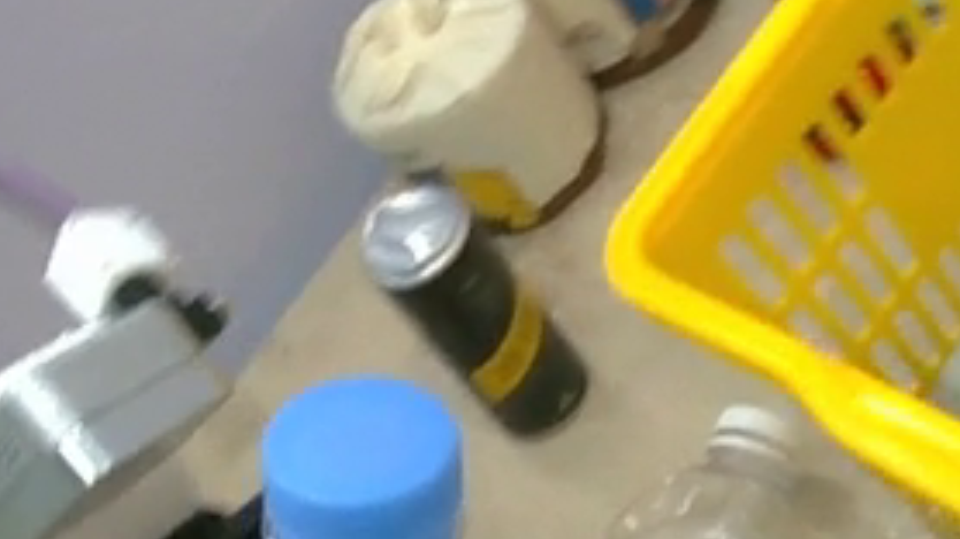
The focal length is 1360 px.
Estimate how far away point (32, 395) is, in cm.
23.6
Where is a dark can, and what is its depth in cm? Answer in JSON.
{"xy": [426, 250], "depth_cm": 60.1}
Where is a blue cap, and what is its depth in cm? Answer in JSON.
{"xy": [357, 454], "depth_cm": 21.0}
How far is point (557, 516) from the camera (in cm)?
68.7
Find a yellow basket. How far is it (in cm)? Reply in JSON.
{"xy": [878, 160], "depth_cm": 46.8}
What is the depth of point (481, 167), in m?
0.734
